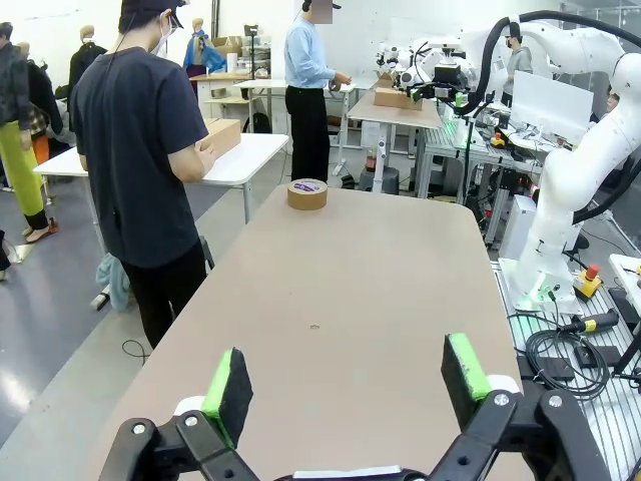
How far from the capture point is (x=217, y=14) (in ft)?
15.12

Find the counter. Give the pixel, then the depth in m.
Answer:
(352,302), 0.663 m

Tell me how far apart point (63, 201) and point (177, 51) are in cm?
310.0

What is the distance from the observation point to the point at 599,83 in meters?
2.87

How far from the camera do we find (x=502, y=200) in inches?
87.02

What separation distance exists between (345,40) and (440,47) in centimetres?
416.9

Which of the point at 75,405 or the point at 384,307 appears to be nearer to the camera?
the point at 384,307

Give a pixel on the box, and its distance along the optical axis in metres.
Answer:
[221,135], 1.340 metres

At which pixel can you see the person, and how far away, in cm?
(139,150), 81.5 cm

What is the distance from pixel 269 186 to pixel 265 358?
2944 mm

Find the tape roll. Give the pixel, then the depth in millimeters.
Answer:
(307, 193), 949 millimeters

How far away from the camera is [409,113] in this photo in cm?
226.2

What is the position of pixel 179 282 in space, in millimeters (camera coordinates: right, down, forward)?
(-435, 119, 1084)

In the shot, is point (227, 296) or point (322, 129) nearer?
point (227, 296)

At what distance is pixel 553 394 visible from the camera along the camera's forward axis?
8.3 centimetres

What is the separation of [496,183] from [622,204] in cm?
210.4

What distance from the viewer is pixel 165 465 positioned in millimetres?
88

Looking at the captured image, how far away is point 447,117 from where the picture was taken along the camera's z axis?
264.4cm

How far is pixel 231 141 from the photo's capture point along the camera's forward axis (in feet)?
4.71

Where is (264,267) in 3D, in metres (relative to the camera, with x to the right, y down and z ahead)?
(-0.110, 0.047, 0.747)

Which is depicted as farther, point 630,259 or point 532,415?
point 630,259
